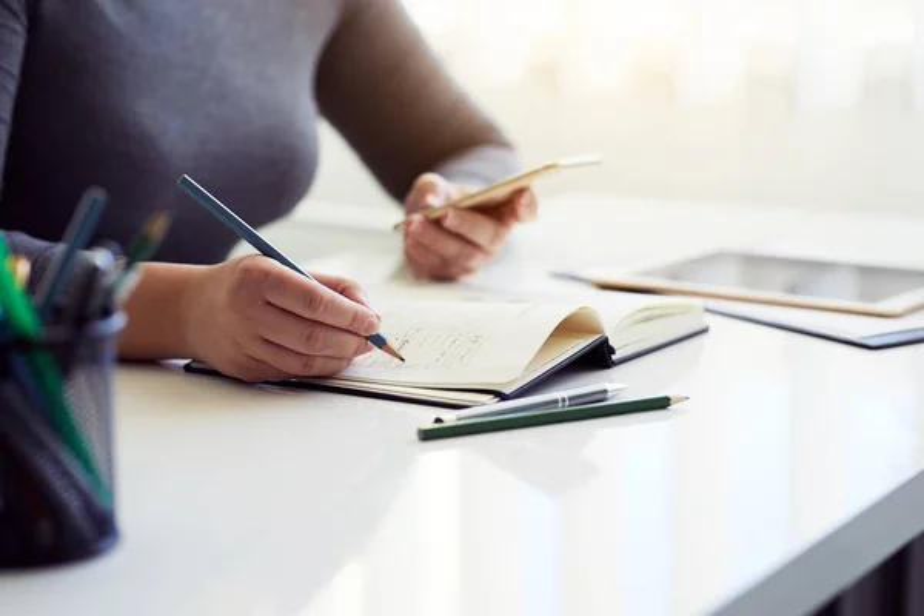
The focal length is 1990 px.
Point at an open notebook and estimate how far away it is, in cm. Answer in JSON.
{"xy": [501, 345], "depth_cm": 128.6}
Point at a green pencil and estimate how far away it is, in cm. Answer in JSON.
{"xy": [544, 418], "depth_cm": 119.0}
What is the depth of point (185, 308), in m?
1.296
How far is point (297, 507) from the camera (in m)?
1.066
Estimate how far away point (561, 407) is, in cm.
121.5
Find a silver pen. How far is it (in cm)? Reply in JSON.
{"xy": [538, 402], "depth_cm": 120.7}
